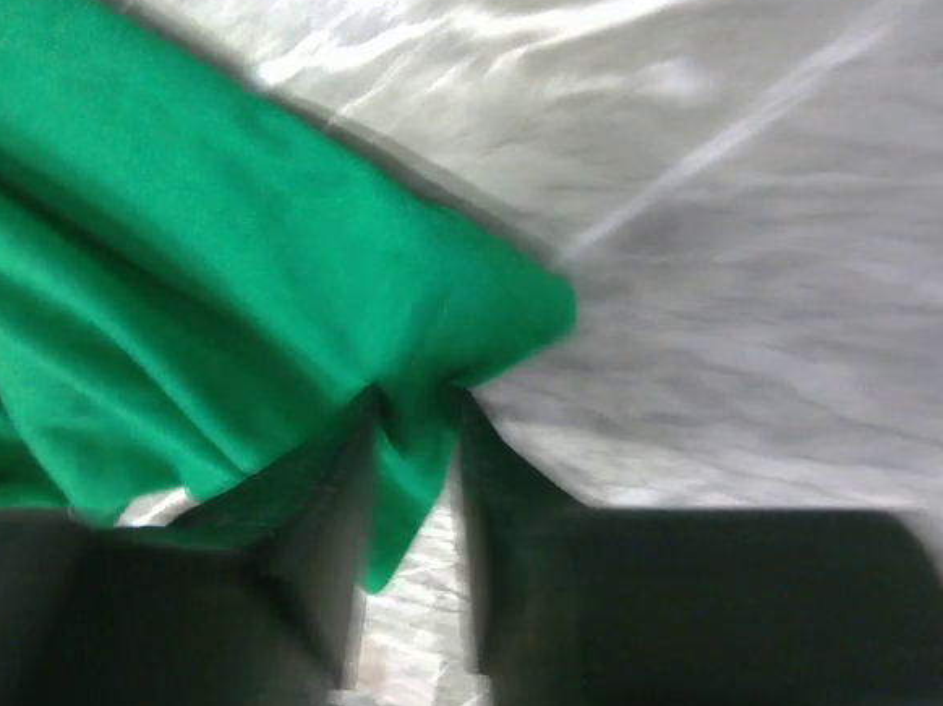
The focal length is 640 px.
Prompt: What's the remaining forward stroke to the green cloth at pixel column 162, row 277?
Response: 1.4 centimetres

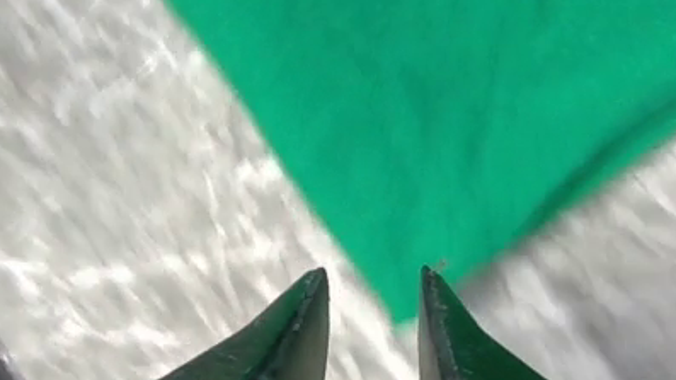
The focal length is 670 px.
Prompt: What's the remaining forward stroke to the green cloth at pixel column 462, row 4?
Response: 7.6 centimetres

